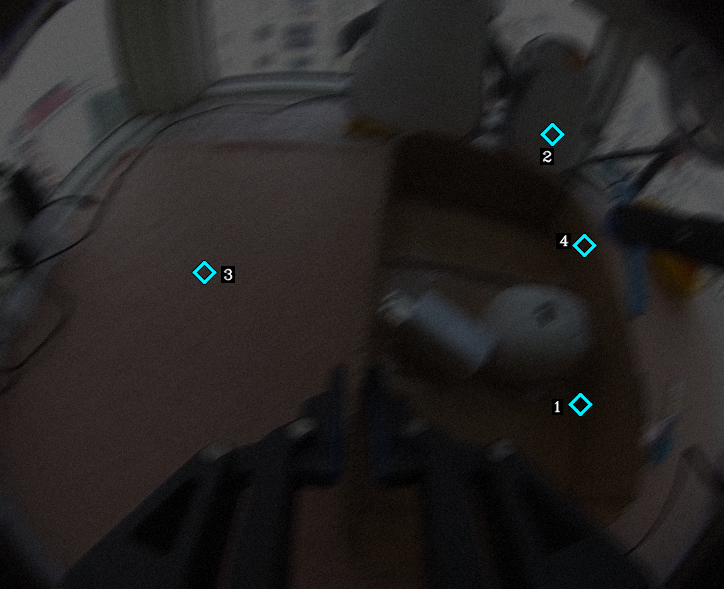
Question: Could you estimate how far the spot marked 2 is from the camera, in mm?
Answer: 244 mm

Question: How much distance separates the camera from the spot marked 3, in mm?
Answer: 180 mm

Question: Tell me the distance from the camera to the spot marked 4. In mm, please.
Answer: 165 mm

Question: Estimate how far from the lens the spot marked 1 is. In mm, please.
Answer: 140 mm

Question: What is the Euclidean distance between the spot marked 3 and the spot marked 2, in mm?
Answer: 415 mm

